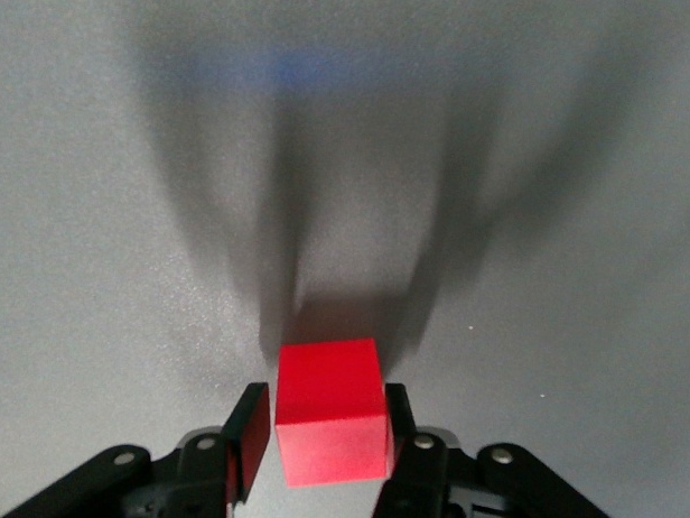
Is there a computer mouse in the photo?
No, there isn't one.
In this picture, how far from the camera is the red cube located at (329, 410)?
The distance between the lens and the red cube located at (329, 410) is 13.3 centimeters.
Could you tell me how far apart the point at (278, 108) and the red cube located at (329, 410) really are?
The direct distance between the point at (278, 108) and the red cube located at (329, 410) works out to 9.0 centimeters.
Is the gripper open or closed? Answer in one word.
Open
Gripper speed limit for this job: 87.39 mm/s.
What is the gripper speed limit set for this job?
The gripper speed limit is 87.39 mm/s.
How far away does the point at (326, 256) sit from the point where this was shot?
Measured from the camera, the point at (326, 256) is 14.2 centimeters away.
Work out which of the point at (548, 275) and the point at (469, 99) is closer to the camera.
In the comparison between the point at (548, 275) and the point at (469, 99), the closer to the camera is the point at (469, 99).
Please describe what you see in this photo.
A red cube sits between the two black jaws of a gripper at the bottom of the view. Behind it is a plain grey surface with several soft, dark shadows spreading across it. There is also a faint blue patch of light near the top.
